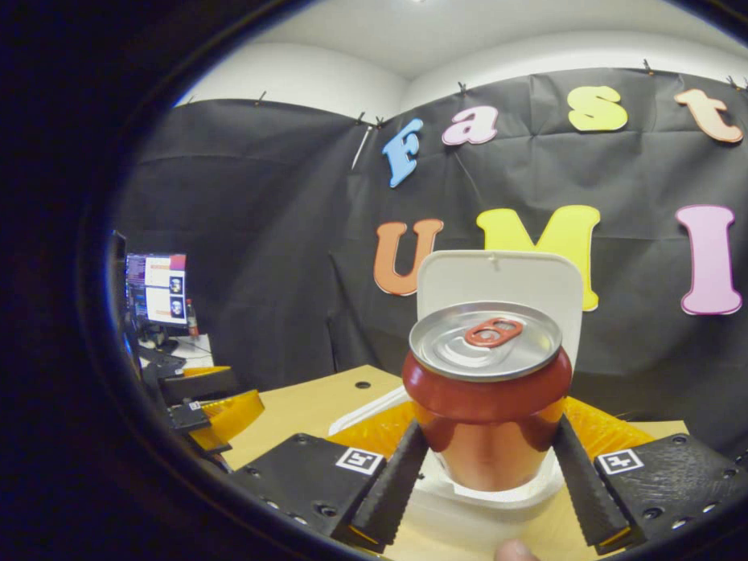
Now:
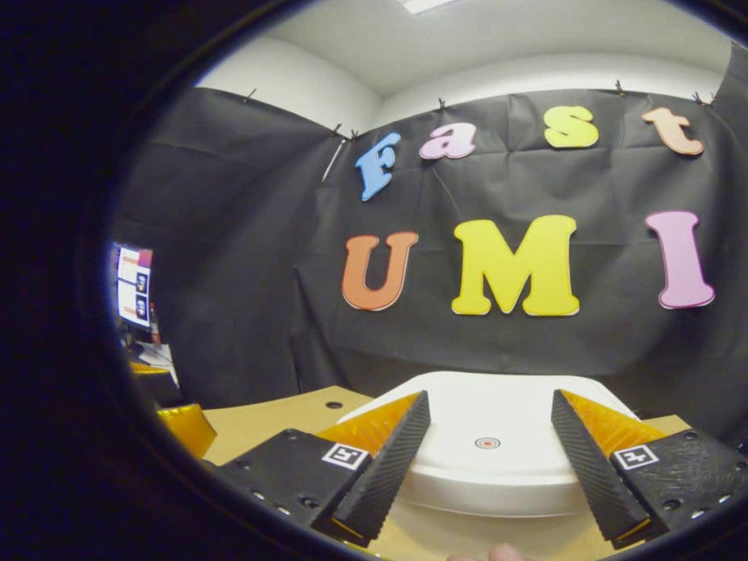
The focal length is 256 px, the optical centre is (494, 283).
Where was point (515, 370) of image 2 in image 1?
hidden
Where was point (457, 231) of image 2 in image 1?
[479, 220]
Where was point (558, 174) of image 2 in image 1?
[583, 159]
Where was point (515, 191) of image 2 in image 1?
[538, 178]
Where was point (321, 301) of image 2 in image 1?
[354, 285]
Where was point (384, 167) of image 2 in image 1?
[409, 154]
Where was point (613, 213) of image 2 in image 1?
[641, 204]
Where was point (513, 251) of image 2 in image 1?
[534, 242]
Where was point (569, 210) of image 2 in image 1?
[593, 200]
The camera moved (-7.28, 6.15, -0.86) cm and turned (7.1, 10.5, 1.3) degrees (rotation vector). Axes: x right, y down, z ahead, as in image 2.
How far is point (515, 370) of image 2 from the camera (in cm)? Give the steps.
Same point in image 1: hidden, so can't triangulate
Depth ~ 65.9 cm
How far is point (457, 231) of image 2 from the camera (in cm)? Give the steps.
Same point in image 1: (479, 220)
Lens distortion: too large to triangulate
Depth ~ 77.3 cm
